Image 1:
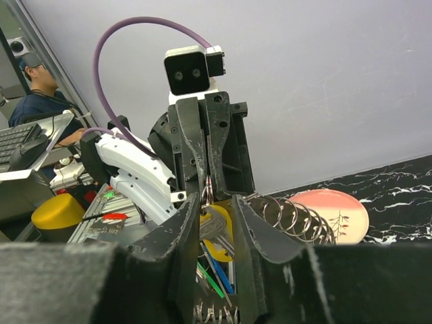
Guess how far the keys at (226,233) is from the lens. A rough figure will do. 16 cm.
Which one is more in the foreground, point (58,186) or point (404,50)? Point (404,50).
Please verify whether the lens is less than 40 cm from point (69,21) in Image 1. No.
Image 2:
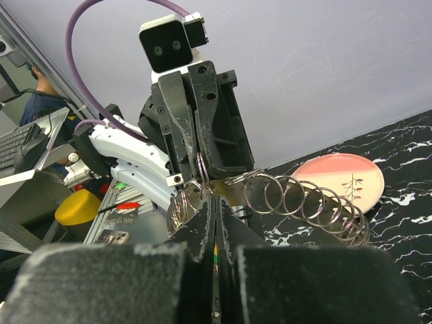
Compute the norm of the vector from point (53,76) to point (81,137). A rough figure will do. 33 cm.
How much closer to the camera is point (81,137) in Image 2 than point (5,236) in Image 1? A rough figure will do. 181 cm.
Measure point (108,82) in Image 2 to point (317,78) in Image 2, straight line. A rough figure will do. 54 cm.
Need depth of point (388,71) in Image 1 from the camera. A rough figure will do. 65 cm.
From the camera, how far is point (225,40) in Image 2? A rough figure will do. 62 cm.
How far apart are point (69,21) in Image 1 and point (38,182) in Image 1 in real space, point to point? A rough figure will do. 254 cm.
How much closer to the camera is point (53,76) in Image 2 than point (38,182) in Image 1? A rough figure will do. 197 cm.
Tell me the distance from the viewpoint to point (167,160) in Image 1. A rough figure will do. 36 cm.
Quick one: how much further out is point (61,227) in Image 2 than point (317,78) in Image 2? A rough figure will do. 183 cm.
